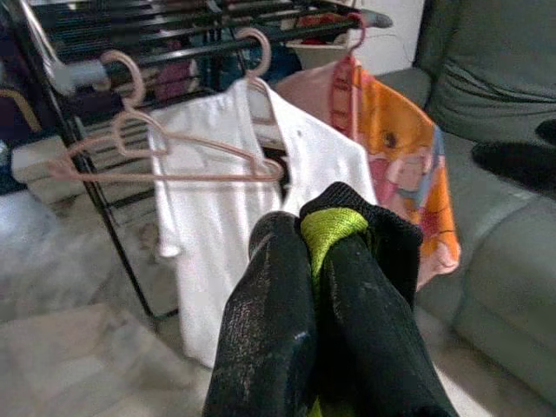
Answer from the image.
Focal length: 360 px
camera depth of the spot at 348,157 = 0.57m
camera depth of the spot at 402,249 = 0.09m
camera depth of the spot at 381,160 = 0.67m
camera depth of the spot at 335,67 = 0.65m
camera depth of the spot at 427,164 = 0.61m
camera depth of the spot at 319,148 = 0.57m
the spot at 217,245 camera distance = 0.71m
